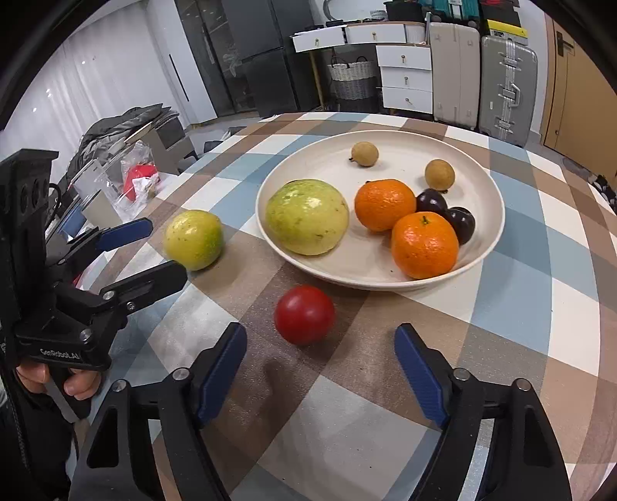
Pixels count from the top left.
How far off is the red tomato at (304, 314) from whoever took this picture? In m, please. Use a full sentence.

Relative to the camera, the red tomato at (304, 314) sits at a depth of 0.124 m.

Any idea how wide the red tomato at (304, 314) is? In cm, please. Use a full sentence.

The width across the red tomato at (304, 314) works out to 3.4 cm.

